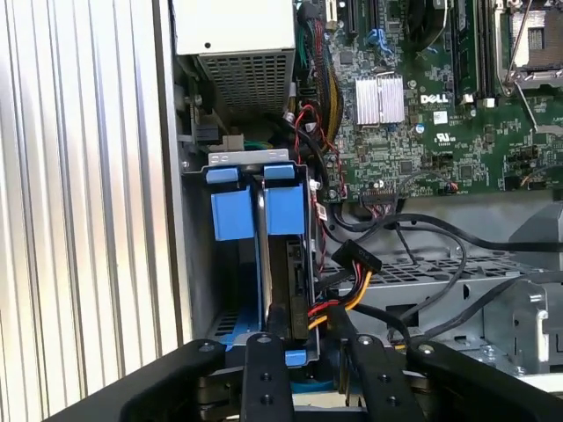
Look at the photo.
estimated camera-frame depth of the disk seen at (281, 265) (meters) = 0.20
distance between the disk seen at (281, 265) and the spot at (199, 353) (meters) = 0.10
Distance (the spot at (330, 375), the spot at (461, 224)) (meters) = 0.23
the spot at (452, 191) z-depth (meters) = 0.32
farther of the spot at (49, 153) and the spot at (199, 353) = spot at (49, 153)
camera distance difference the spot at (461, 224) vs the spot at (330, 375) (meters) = 0.15
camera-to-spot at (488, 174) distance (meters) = 0.33
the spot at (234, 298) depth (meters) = 0.32
